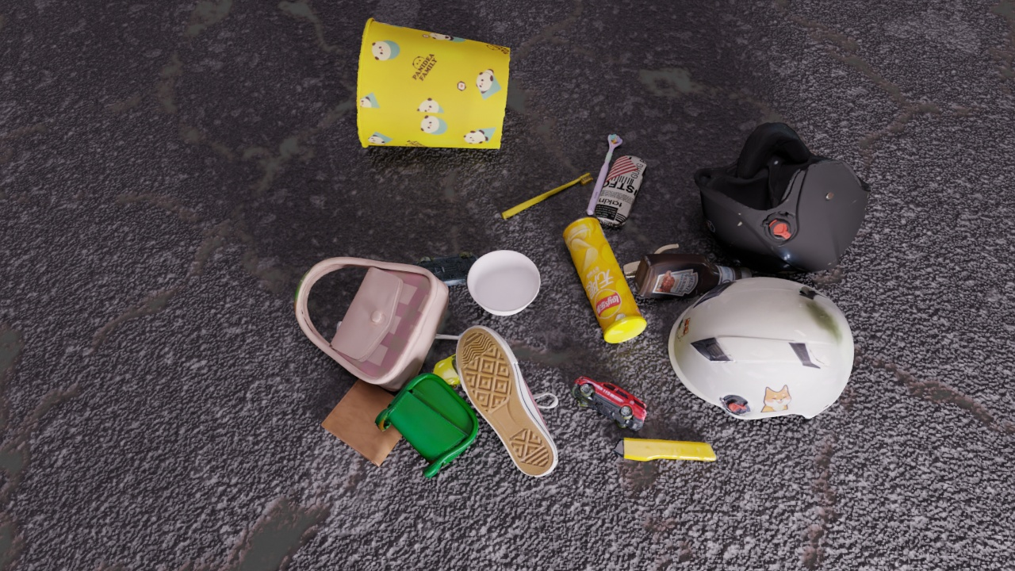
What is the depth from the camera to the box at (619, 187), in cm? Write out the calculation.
Edges: (634, 156), (606, 226)
Actual size across the view ≈ 13.8 cm
Size in the image = √((634 − 606)² + (226 − 156)²) = 75 px
Focal length ≈ 730 px
Depth = focal length × actual size ÷ size in the image = 730 × 13.8 ÷ 75 = 134.3 cm
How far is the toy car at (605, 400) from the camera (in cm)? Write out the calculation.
Edges: (574, 381), (644, 420)
Actual size across the view ≈ 12.2 cm
Size in the image = √((644 − 574)² + (420 − 381)²) = 80 px
Depth = focal length × actual size ÷ size in the image = 730 × 12.2 ÷ 80 = 111.3 cm
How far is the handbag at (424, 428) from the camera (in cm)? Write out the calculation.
Edges: (400, 391), (460, 454)
Actual size across the view ≈ 12.9 cm
Size in the image = √((460 − 400)² + (454 − 391)²) = 87 px
Depth = focal length × actual size ÷ size in the image = 730 × 12.9 ÷ 87 = 108.2 cm
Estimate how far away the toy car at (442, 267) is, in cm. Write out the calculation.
Edges: (416, 264), (476, 257)
Actual size across the view ≈ 10.3 cm
Size in the image = √((476 − 416)² + (264 − 257)²) = 60 px
Depth = focal length × actual size ÷ size in the image = 730 × 10.3 ÷ 60 = 125.3 cm
